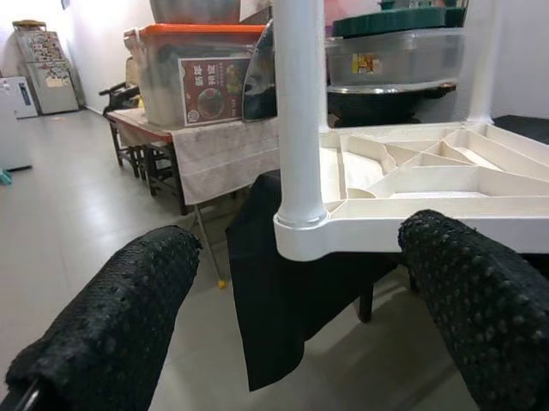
[request] Is the distance from the camera to the spot at (424, 222) smaller than the distance from the camera to the spot at (196, 174)? Answer yes or no.
[reply] Yes.
[request] Is the distance from the camera to the spot at (301, 253) smaller than the distance from the camera to the spot at (83, 297)? Answer yes or no.
[reply] No.
[request] Is the distance from the camera to the spot at (310, 241) smaller than the distance from the camera to the spot at (214, 114)? Answer yes or no.
[reply] Yes.
[request] Checking: how far is the spot at (172, 50) from my camera right now (centimeters)? Digits only.
[reply] 97.1
[request] How much distance lies between the spot at (424, 222) and the spot at (301, 253), point to point (centimeters)? Digits only.
[reply] 24.3
[request] Determine the distance from the spot at (172, 50) to the spot at (214, 114). I need it in centimeters. Digits only.
[reply] 20.8
[request] Can you estimate how far the spot at (310, 241) is from the spot at (83, 297) (centimeters)? Digits only.
[reply] 27.7
